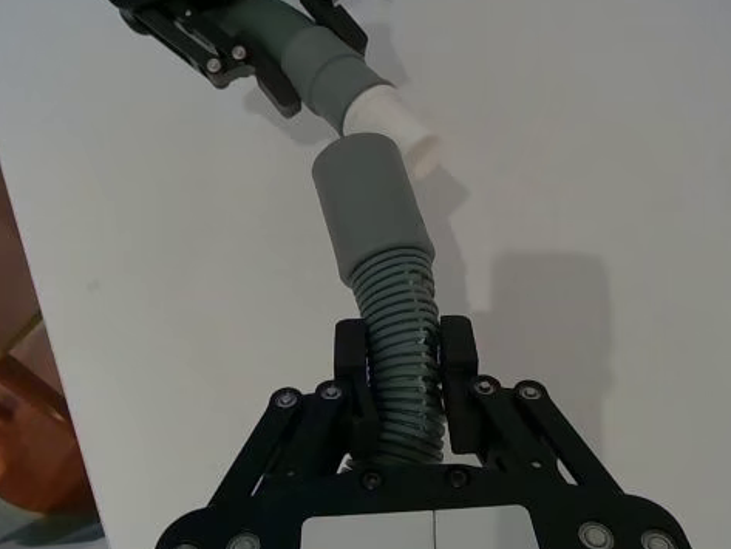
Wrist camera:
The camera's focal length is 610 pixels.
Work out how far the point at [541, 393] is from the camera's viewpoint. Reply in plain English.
It's about 14.7 cm away.

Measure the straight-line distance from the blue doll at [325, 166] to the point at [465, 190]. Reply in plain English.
This photo doesn't show any blue doll.

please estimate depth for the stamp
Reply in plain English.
I can't spot any stamp.

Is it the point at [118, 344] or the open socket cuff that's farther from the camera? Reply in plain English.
The point at [118, 344], I'd say.

